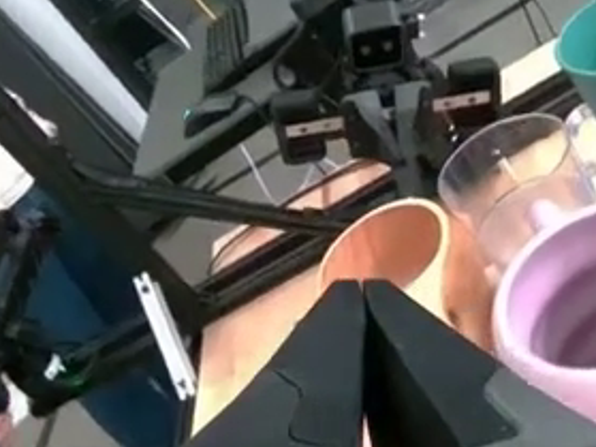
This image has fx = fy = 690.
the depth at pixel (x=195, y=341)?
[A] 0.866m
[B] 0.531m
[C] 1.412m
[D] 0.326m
A
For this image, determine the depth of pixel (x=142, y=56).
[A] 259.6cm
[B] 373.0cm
B
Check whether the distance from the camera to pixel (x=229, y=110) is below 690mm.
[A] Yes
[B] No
B
